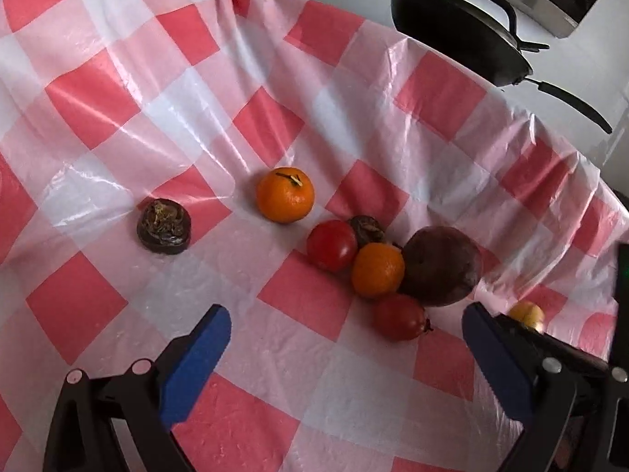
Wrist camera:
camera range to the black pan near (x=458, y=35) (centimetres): 35
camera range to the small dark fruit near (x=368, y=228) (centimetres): 22
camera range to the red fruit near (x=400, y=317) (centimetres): 17
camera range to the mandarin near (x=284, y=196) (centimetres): 20
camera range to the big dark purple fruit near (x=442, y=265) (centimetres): 19
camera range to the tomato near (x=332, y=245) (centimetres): 19
